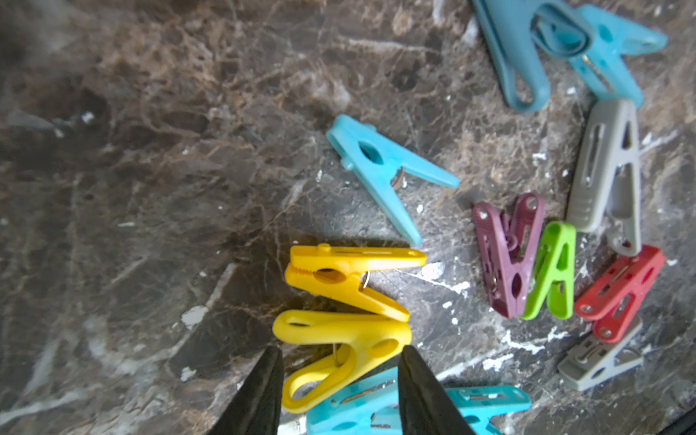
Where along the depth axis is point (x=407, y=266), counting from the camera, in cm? around 10.3 cm
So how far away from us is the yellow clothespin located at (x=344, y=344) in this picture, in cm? around 10.6 cm
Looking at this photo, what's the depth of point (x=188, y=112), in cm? around 8.3 cm
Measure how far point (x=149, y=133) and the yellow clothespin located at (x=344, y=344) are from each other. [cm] around 10.0 cm
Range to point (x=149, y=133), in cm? around 8.1 cm
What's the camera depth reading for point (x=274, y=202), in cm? around 9.6 cm
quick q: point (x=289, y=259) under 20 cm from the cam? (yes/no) yes
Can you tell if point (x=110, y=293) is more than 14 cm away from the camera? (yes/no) no
